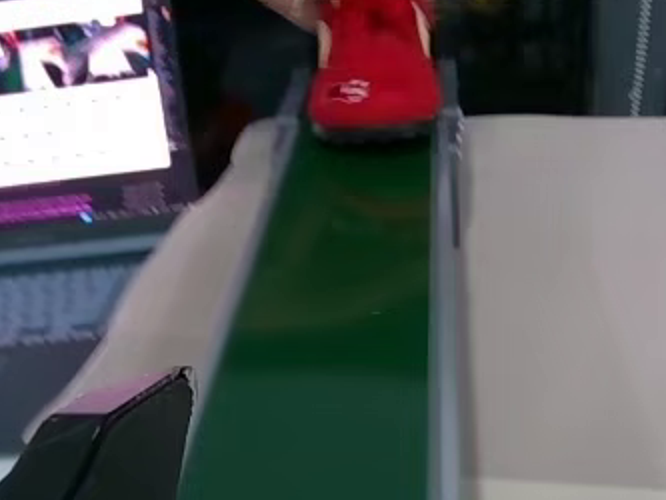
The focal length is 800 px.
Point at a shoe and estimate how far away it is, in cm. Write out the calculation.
Location: (377, 87)
Edge pixels: (319, 40), (429, 32)
Size in the image = sqrt((429 - 319)^2 + (40 - 32)^2) = 110 px
Real size ≈ 5.5 cm
Distance from the camera = focal length * real size / size in the image = 800 * 5.5 / 110 = 40.0 cm
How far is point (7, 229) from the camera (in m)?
0.61
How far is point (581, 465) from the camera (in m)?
0.30
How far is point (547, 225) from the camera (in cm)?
44.1
